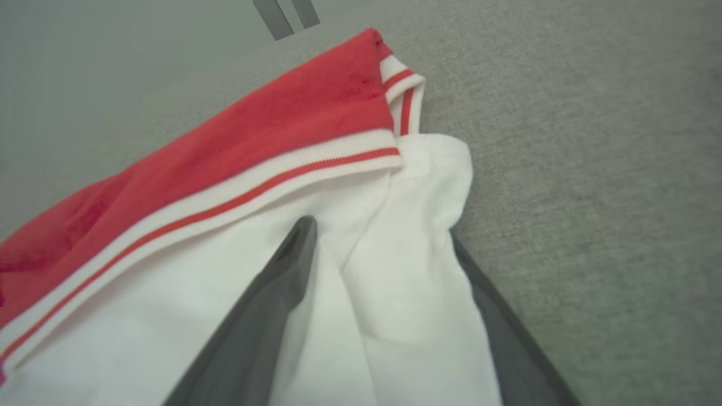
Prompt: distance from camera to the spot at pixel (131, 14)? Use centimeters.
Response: about 48.0 centimeters

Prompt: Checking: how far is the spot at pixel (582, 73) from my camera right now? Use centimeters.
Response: about 11.0 centimeters

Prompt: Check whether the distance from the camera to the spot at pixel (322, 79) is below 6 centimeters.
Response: no

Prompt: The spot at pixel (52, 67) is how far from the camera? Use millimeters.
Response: about 541 millimeters

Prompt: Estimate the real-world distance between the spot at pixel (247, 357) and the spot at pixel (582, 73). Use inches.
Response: about 6.0 inches

